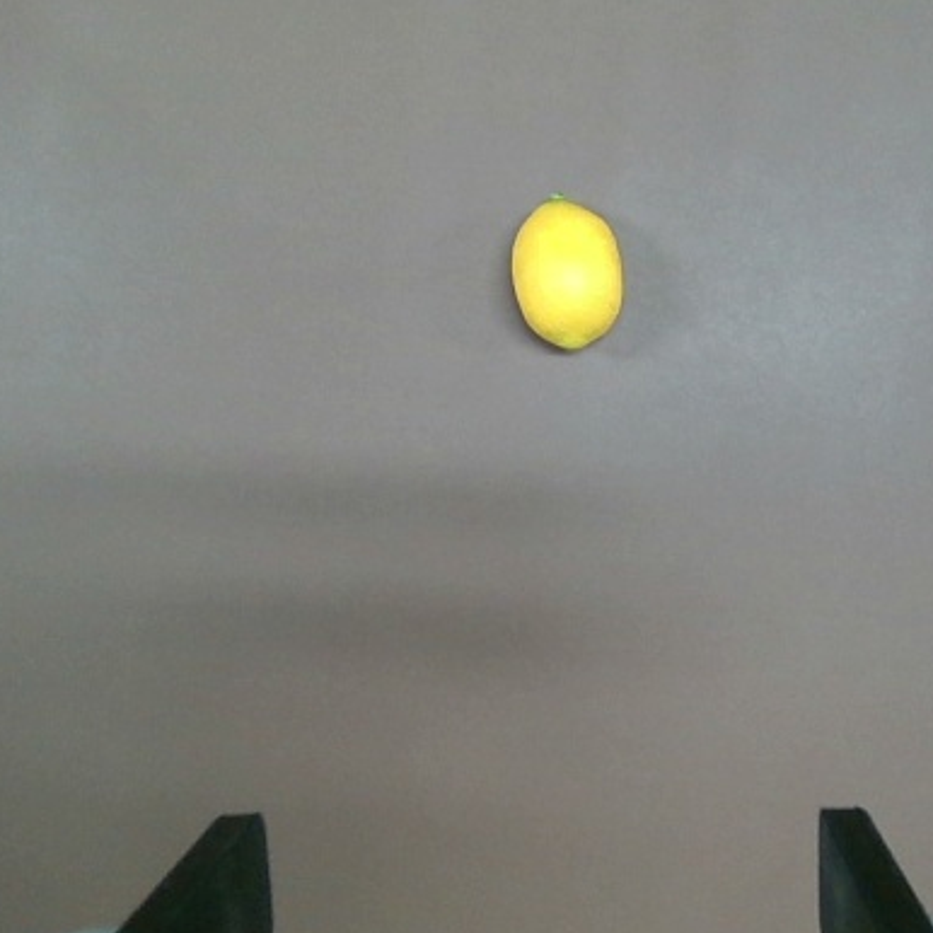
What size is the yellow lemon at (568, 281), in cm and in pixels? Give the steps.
Actual span ≈ 8.7 cm
Opposite edges: (568, 199), (568, 351)
Span in pixels = 351 − 199 = 152 px
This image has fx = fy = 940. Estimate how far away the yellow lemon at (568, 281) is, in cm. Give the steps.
Distance = focal length × actual span ÷ span in pixels = 940 × 8.7 ÷ 152 = 53.8 cm
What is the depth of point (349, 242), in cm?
57.4
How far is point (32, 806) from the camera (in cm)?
61.2
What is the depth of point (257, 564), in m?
0.595
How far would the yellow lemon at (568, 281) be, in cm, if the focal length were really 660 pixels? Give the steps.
Distance = focal length × actual span ÷ span in pixels = 660 × 8.7 ÷ 152 = 37.8 cm
